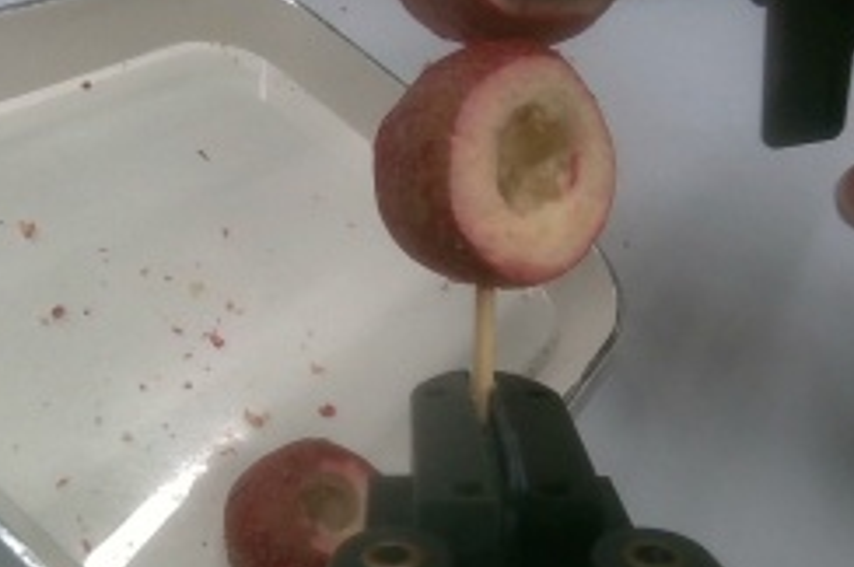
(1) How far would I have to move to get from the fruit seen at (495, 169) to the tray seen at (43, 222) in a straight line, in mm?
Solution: 117 mm
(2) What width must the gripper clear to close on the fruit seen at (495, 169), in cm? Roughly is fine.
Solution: 3 cm
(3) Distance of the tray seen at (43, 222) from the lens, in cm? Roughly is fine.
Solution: 16 cm
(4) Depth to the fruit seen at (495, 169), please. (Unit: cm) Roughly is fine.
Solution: 8 cm
